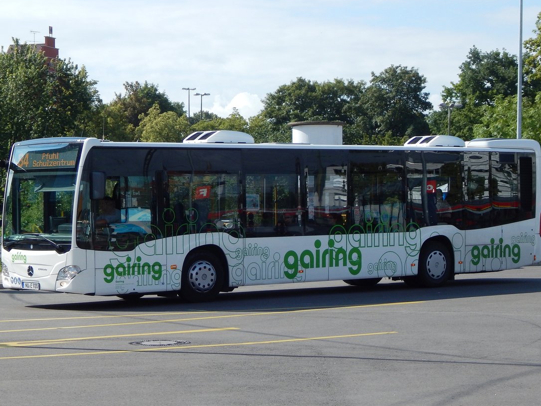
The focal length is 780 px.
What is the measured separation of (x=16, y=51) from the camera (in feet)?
169

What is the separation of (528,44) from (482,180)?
22423 millimetres

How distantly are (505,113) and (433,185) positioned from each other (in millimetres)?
28826

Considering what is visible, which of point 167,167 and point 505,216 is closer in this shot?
point 167,167

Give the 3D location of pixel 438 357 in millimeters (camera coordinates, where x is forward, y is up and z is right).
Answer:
(9023, -1785, 1943)

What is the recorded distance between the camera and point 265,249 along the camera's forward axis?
15228 millimetres

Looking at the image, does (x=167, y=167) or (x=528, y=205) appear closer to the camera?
(x=167, y=167)

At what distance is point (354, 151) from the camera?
1658 centimetres

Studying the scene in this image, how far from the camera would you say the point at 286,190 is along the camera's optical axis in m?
15.6

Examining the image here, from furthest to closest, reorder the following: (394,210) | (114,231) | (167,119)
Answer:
(167,119), (394,210), (114,231)

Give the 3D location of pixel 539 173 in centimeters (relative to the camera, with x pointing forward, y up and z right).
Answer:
(1918, 71, 659)

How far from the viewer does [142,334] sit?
35.2 feet

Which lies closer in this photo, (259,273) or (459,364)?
(459,364)

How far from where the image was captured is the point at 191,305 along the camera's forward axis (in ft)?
47.7

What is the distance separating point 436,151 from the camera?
1772cm

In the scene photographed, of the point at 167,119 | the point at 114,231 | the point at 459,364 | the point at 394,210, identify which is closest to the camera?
the point at 459,364

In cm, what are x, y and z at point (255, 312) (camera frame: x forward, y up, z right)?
(1341, -189, -26)

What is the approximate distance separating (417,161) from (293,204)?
350cm

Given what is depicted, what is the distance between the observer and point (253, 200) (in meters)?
15.2

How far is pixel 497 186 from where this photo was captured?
18395 millimetres

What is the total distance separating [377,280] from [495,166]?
3879 millimetres

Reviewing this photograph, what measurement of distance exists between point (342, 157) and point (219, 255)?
3.51 m

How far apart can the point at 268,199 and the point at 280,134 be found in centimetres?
5173
